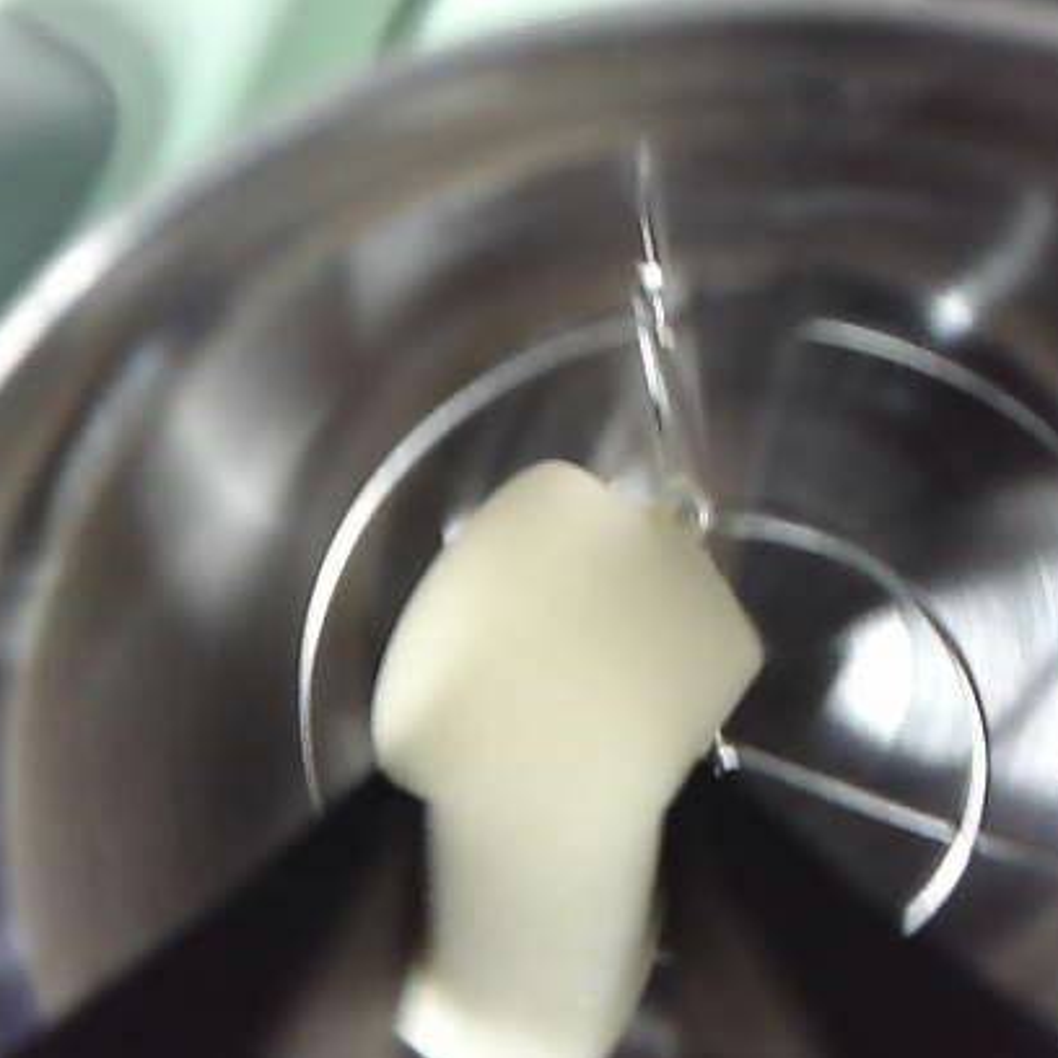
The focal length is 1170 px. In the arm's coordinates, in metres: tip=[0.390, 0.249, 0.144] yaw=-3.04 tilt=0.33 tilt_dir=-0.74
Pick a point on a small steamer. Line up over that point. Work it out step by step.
Small steamer: at (27, 727)
Going straight down, the gripper lands at: (546, 770)
Gap right in the picture ≈ -0.052 m
Gap up in the picture ≈ 0.004 m
Picture right, in the arm's axes = (cos(yaw), sin(yaw)) = (cos(-3.04), sin(-3.04)) = (-0.995, -0.101)
Picture up, in the arm's axes = (-sin(yaw), cos(yaw)) = (0.101, -0.995)
Move = gap right × picture right + gap up × picture up = -0.052 × (-0.995, -0.101) + 0.004 × (0.101, -0.995) = (0.052, 0.001) m
Goal = tip + move = (0.390, 0.249) + (0.052, 0.001) = (0.442, 0.250) m
Distance to move = √(0.052² + 0.001²) = 0.052 m
Lined up before the move (within 0.02 m)? 0.052 ≥ 0.02, so no
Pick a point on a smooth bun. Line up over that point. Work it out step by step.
Smooth bun: at (556, 737)
Going straight down, the gripper lands at: (546, 770)
Gap right in the picture ≈ 0.005 m
Gap up in the picture ≈ 0.011 m
Picture right, in the arm's axes = (cos(yaw), sin(yaw)) = (cos(-3.04), sin(-3.04)) = (-0.995, -0.101)
Picture up, in the arm's axes = (-sin(yaw), cos(yaw)) = (0.101, -0.995)
Move = gap right × picture right + gap up × picture up = 0.005 × (-0.995, -0.101) + 0.011 × (0.101, -0.995) = (-0.004, -0.011) m
Goal = tip + move = (0.390, 0.249) + (-0.004, -0.011) = (0.386, 0.238) m
Distance to move = √((-0.004)² + (-0.011)²) = 0.012 m
Lined up before the move (within 0.02 m)? 0.012 < 0.02, so yes
